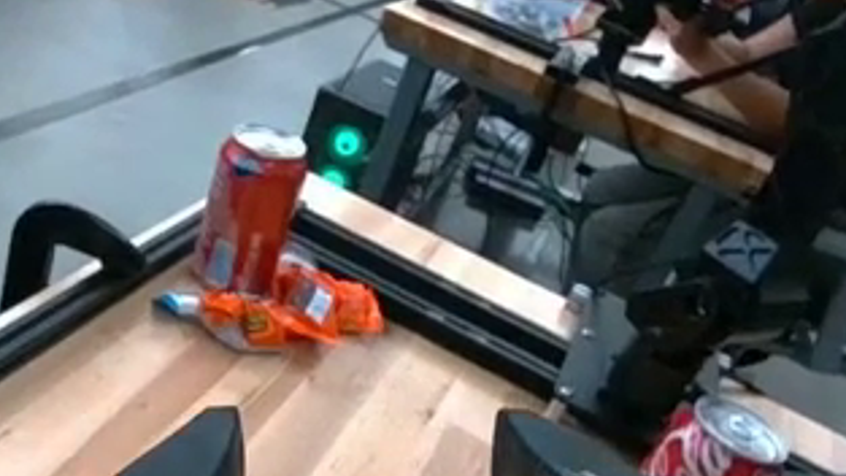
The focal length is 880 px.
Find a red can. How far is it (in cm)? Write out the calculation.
Position in the image: (258, 171)
Endpoints: (210, 199), (290, 221)
Span in the image = sqrt((290 - 210)^2 + (221 - 199)^2) = 83 px
True span ≈ 6.1 cm
Distance = focal length * true span / span in the image = 880 * 6.1 / 83 = 64.7 cm
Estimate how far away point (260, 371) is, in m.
0.613
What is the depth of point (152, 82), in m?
3.273
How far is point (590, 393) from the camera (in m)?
0.669
